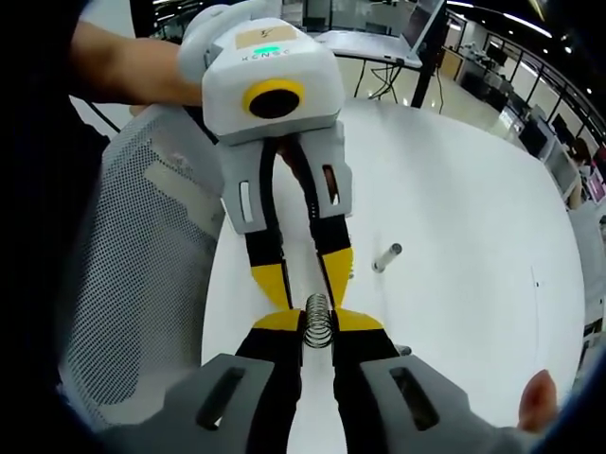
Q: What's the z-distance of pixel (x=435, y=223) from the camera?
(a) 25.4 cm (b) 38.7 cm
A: (a)
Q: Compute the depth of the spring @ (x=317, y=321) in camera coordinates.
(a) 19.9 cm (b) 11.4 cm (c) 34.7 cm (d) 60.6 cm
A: (b)
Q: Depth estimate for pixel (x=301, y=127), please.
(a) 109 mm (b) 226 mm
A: (a)
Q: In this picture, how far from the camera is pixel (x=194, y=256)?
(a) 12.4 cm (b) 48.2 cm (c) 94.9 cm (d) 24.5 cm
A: (d)
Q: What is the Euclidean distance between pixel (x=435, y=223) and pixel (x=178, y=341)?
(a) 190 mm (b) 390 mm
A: (b)
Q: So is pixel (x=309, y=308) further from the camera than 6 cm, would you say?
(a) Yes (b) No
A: (a)
